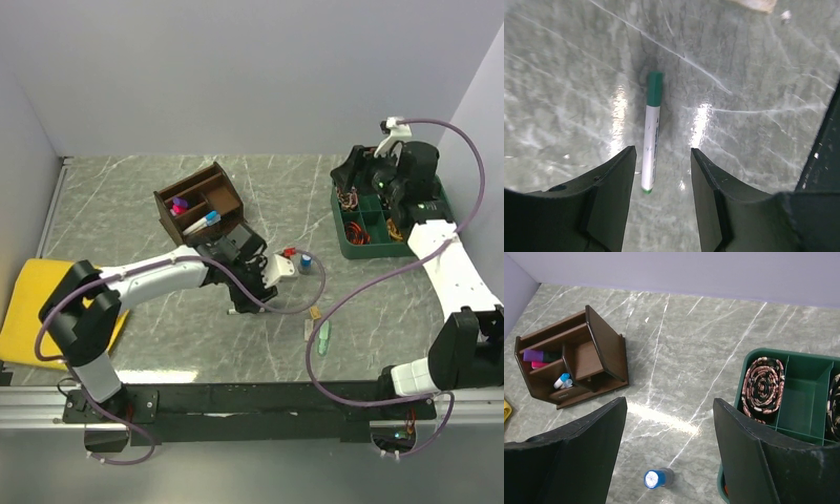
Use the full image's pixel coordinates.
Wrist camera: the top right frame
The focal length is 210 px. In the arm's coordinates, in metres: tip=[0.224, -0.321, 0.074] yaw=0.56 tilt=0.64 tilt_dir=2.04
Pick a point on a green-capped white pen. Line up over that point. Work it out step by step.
Green-capped white pen: pixel (651, 131)
Where the gripper would land: (661, 131)
Error right in the image ~ -0.010 m
Error up in the image ~ 0.001 m
Image right, in the arm's axes = (cos(yaw), sin(yaw)) = (cos(0.56), sin(0.56)) = (0.847, 0.531)
Image up, in the arm's axes = (-sin(yaw), cos(yaw)) = (-0.531, 0.847)
Move = error right * image right + error up * image up = -0.010 * (0.847, 0.531) + 0.001 * (-0.531, 0.847) = (-0.009, -0.004) m
New position = tip + move = (0.224, -0.321) + (-0.009, -0.004) = (0.215, -0.325) m
Length of the move = sqrt((-0.009)**2 + (-0.004)**2) = 0.010 m
Already lined up (within 0.02 m)? 0.010 < 0.02, so yes
